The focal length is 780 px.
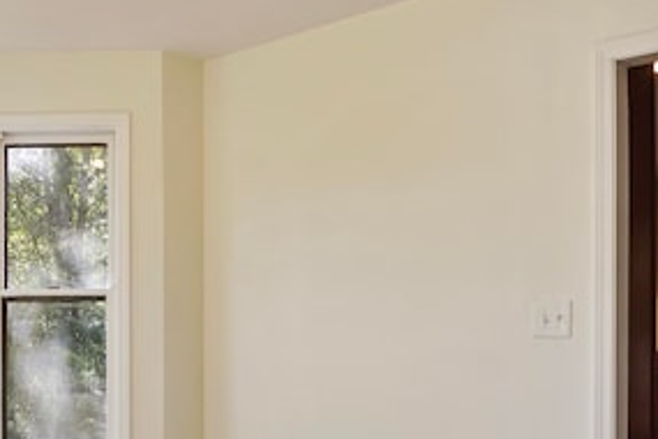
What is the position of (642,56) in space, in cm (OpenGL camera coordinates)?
(98, 50, -284)

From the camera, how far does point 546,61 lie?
9.82ft

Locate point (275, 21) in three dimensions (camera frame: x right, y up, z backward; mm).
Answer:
(-248, 836, -3502)

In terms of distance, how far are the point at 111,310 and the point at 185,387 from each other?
527 mm

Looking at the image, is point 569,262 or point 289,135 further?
point 289,135

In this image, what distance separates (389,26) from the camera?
3383mm

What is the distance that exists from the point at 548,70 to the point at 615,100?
0.26 metres

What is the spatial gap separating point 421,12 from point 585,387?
1549 millimetres

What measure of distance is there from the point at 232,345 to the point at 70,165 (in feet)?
3.92

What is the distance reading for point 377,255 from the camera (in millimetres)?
3313

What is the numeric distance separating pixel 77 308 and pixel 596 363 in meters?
2.29

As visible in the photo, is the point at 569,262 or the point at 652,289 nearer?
the point at 569,262

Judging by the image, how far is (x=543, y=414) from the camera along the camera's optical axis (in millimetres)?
2858

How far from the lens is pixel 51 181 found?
3717 millimetres

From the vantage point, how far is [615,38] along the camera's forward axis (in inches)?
113

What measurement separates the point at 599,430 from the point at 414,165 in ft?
3.91

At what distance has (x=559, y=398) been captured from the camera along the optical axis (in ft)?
9.29

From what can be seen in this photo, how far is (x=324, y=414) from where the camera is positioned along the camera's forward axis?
11.1 feet

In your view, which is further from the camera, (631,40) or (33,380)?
(33,380)

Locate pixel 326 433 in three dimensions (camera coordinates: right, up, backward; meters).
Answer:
(-0.01, -0.94, -3.37)

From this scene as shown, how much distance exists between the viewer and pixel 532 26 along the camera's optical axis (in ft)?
9.97
